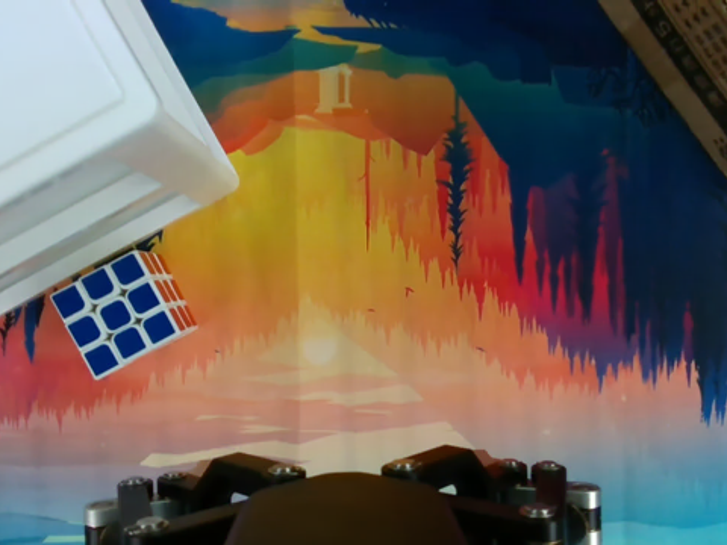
From the surface at (350, 114) to the surface at (586, 451) it is 27cm.
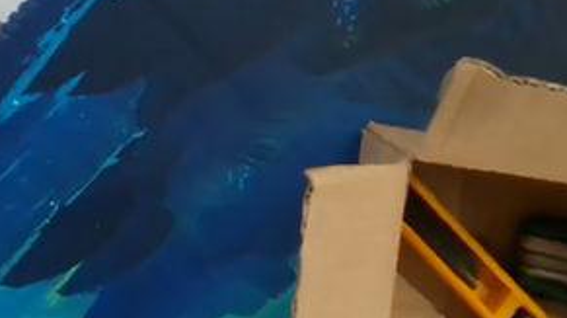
From the surface at (435, 248) to the surface at (406, 0) it is 13cm.
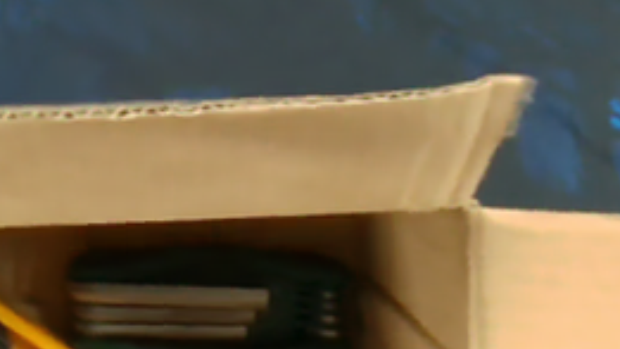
From the surface at (32, 278) to the surface at (105, 324) it is 4cm.
